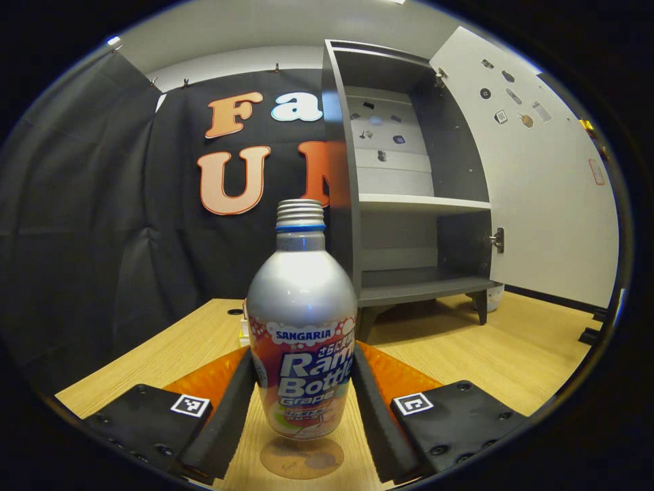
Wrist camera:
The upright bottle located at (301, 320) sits 9.2 centimetres from the camera.
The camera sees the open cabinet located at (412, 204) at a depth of 42.4 centimetres.
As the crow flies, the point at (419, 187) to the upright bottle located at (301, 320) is 71.7 centimetres.
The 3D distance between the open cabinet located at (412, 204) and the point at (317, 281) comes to 38.7 centimetres.
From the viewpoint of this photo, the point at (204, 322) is 52.7 centimetres away.
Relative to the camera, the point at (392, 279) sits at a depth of 52.4 centimetres.
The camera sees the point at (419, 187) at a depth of 67.3 centimetres.
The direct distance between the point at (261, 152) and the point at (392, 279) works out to 69.6 centimetres.
